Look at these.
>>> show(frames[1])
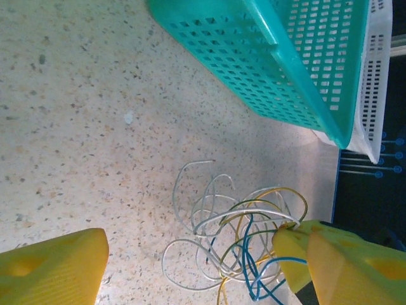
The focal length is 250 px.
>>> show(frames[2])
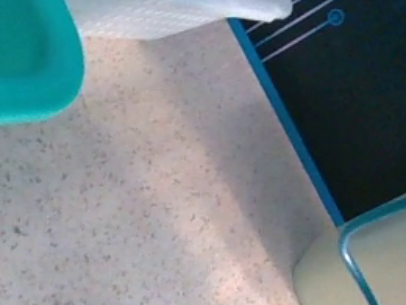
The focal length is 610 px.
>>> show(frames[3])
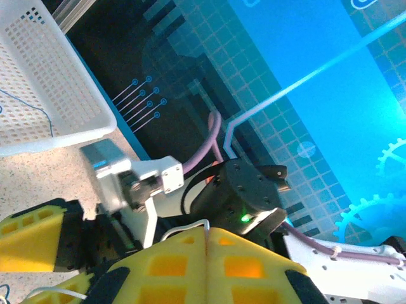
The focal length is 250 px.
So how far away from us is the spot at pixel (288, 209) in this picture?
0.677 m.
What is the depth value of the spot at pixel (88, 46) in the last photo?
0.700 m.
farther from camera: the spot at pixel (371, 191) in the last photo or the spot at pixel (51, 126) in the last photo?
The spot at pixel (371, 191) in the last photo.
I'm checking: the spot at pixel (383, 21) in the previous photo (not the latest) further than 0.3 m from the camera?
Yes.
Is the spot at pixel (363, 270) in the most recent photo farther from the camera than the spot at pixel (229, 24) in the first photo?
Yes.
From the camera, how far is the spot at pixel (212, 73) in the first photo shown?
0.253 m.
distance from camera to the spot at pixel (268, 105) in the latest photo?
0.616 m.
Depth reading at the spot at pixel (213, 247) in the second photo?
0.420 m.
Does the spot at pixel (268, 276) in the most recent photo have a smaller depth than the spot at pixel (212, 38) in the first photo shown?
Yes.
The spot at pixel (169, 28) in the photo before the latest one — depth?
0.429 m.
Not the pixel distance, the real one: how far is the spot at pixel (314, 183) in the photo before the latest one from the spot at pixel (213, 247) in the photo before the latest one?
0.269 m.
